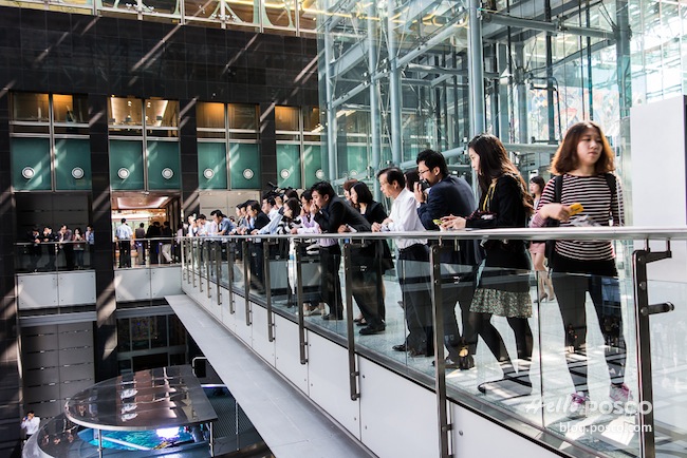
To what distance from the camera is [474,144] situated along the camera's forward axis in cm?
347

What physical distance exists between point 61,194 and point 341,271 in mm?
20185

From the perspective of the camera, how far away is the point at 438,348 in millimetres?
2918

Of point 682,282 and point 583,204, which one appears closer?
point 682,282

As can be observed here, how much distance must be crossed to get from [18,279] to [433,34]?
13776mm

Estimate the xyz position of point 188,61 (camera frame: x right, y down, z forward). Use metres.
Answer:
(-5.05, -5.47, 19.84)

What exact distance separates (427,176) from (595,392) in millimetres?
2393

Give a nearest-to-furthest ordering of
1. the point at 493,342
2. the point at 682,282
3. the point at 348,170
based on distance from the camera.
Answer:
the point at 682,282
the point at 493,342
the point at 348,170

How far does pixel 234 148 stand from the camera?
21219 millimetres

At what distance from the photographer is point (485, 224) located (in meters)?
3.20

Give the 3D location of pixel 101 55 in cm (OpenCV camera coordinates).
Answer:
(-742, -534, 1867)

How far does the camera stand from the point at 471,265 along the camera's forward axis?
267 cm

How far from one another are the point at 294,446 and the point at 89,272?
15.6m

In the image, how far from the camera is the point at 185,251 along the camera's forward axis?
1594cm

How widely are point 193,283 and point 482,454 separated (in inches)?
482

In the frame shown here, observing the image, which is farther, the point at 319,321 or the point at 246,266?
the point at 246,266

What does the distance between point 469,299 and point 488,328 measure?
177mm

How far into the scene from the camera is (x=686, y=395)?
1.63 meters

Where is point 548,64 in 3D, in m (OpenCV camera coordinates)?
(2.95, -2.37, 8.77)

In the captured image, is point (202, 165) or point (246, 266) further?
point (202, 165)

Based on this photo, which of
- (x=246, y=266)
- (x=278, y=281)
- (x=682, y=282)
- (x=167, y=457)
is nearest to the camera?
(x=682, y=282)

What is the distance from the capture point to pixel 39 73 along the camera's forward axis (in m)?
18.0

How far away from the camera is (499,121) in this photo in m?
8.98
